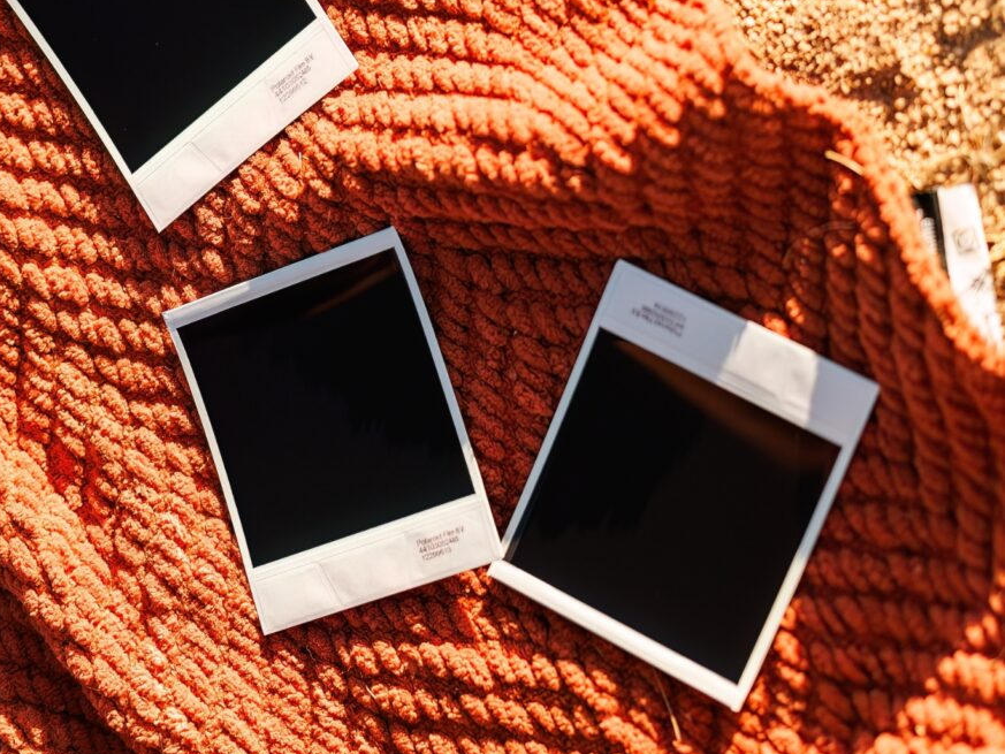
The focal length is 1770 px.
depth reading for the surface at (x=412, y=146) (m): 0.548
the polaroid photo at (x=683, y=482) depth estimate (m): 0.542
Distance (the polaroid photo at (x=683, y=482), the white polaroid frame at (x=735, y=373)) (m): 0.037
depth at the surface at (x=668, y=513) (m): 0.542
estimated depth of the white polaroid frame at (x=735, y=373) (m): 0.537
